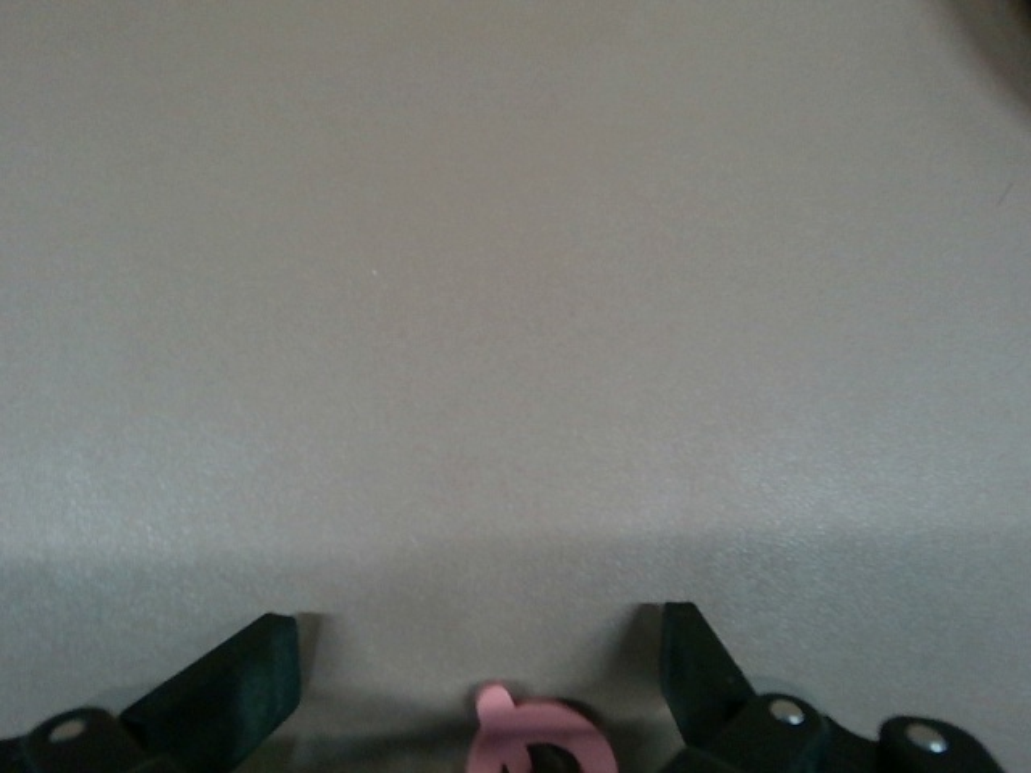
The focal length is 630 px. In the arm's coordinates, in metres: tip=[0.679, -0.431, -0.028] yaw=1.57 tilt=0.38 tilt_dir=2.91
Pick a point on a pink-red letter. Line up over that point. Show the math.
Pink-red letter: at (540, 738)
Going straight down, the gripper lands at: (481, 629)
Gap right in the picture ≈ 0.012 m
Gap up in the picture ≈ -0.020 m
Picture right, in the arm's axes = (cos(yaw), sin(yaw)) = (cos(1.57), sin(1.57)) = (0.001, 1.000)
Picture up, in the arm's axes = (-sin(yaw), cos(yaw)) = (-1.000, 0.001)
Move = gap right · picture right + gap up · picture up = 0.012 · (0.001, 1.000) + (-0.020) · (-1.000, 0.001) = (0.020, 0.012) m
Target = tip + move = (0.679, -0.431) + (0.020, 0.012) = (0.699, -0.419) m
Length of the move = √(0.020² + 0.012²) = 0.023 m
Already lined up (within 0.02 m)? 0.023 ≥ 0.02, so no
